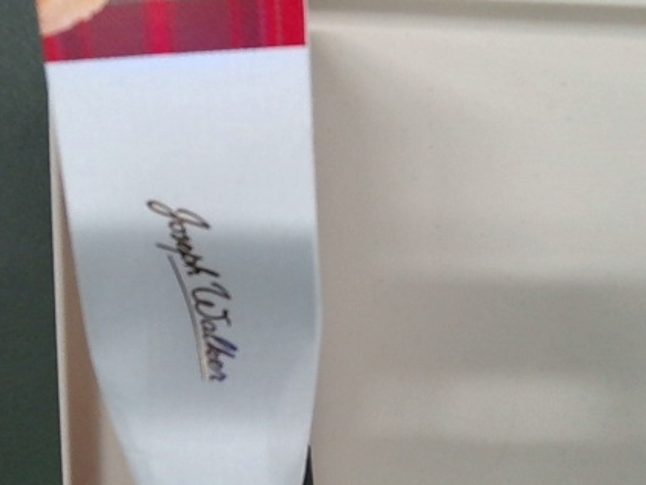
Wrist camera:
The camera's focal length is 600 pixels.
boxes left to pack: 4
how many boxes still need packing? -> there are 4 boxes left to pack.
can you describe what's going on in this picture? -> a package with a white side and a red plaid section at the top sits at the left part of a cream-colored tray or box. the white side has a cursive signature reading "joseph walker" with a line along it. the rest of the tray looks empty, and there's a dark green surface along the left edge.
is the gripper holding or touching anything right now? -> can't tell from this view
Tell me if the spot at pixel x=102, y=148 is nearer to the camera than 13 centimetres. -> Yes
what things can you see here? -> a red plaid and white package with a signature on it, a cream tray or box, and a dark green surface on the left.
